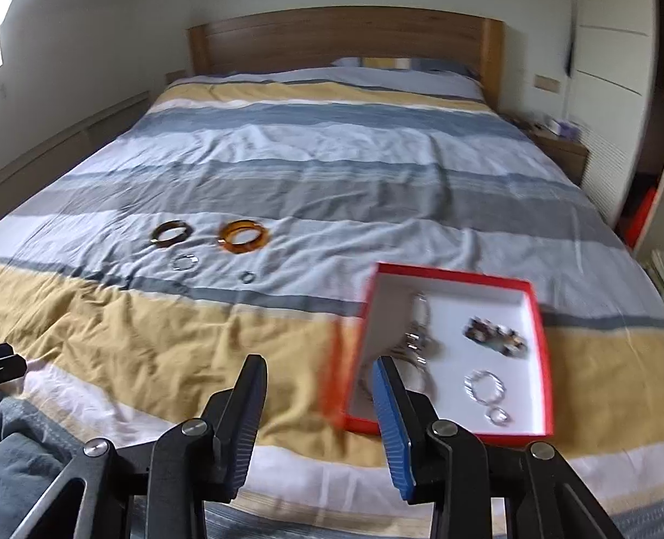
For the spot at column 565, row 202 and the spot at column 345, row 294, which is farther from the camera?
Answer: the spot at column 565, row 202
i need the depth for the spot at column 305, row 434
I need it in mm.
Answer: 286 mm
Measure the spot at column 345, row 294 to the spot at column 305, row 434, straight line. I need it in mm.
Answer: 187 mm
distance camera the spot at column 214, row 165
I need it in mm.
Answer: 769 mm
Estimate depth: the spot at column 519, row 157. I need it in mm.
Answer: 792 mm
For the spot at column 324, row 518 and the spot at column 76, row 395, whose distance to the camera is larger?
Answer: the spot at column 76, row 395
